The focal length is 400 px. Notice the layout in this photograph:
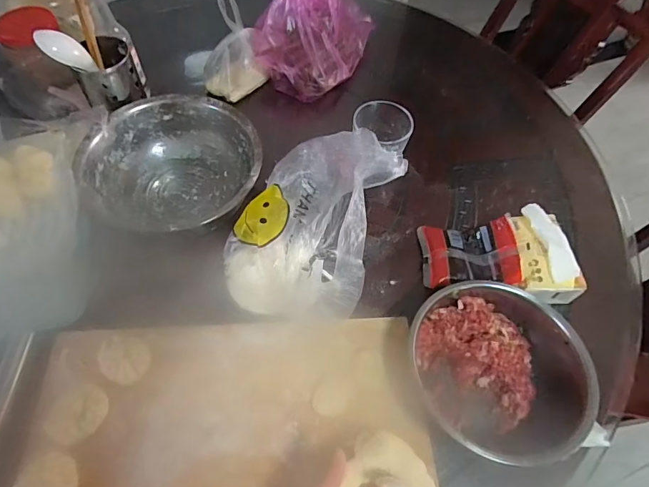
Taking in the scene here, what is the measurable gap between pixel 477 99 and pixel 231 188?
23.45 inches

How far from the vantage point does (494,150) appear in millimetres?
860

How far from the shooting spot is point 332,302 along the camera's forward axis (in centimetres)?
58.1

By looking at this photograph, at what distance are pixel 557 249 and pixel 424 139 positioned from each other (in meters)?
0.355

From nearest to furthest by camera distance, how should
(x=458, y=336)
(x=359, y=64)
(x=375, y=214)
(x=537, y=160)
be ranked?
(x=458, y=336) → (x=375, y=214) → (x=537, y=160) → (x=359, y=64)

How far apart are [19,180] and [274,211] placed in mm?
359

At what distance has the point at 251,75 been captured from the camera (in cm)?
87.9

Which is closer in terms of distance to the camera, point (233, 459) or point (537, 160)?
point (233, 459)

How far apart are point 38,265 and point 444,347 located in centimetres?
58.3

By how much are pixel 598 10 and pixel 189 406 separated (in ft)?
4.211

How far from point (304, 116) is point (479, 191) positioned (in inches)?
16.28

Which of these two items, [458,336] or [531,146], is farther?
[531,146]

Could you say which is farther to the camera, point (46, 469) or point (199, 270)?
point (199, 270)

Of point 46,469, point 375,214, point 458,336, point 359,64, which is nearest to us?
point 46,469

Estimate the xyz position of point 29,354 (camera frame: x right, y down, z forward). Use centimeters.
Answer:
(-40.1, 15.1, 53.4)

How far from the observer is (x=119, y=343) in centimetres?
53.9

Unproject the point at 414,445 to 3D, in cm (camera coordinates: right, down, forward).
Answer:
(11.4, 25.5, 50.9)

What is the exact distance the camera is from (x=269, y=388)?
1.735ft

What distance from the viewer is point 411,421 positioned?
0.524 m

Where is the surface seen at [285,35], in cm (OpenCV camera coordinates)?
(-8.1, -42.6, 83.5)

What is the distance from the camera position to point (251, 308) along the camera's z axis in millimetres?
612

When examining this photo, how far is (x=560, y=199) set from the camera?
0.780 m

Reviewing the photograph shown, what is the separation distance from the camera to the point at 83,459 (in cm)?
46.9
